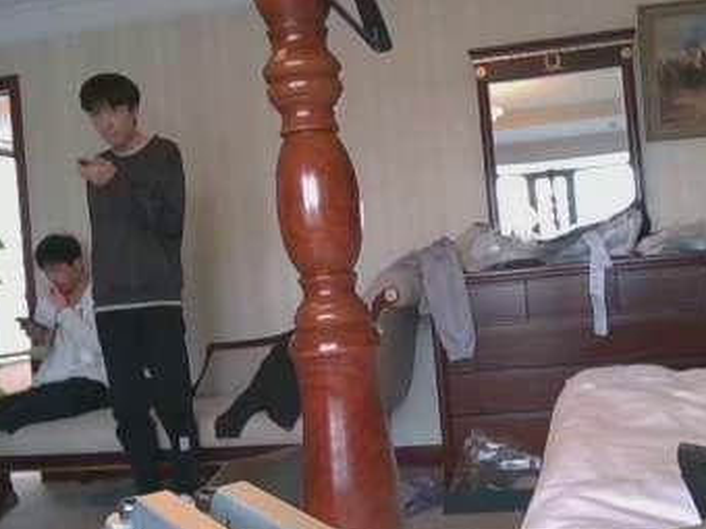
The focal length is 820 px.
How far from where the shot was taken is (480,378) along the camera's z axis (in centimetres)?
329.2

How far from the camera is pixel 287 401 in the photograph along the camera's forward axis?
3.29 m

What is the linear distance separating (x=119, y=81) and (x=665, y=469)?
277.9 centimetres

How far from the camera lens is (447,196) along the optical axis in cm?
382.2

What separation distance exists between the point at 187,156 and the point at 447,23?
1.44 m

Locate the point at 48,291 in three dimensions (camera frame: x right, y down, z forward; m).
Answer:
(-1.471, 0.133, 4.185)

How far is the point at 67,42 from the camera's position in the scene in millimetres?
4403

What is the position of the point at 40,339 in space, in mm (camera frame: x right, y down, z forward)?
(-1499, 364, 4148)

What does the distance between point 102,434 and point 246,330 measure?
0.88 meters

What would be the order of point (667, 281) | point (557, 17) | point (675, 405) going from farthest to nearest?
point (557, 17), point (667, 281), point (675, 405)

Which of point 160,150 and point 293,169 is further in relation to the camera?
point 160,150

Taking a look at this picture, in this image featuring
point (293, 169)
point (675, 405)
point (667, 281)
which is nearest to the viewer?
point (293, 169)

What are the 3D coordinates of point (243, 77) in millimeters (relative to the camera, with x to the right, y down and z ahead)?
(-524, -918, 4118)

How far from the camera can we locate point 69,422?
3.58 meters

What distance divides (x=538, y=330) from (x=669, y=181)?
98.3cm

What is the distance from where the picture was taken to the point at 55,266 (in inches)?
159.18

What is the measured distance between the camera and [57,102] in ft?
14.50

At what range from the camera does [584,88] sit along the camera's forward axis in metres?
3.61

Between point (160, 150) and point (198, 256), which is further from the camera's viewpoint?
point (198, 256)

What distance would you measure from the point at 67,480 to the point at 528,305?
2.54 m

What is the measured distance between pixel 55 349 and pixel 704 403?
3.39m

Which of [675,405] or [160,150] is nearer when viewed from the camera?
[675,405]

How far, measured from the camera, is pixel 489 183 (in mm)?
3715
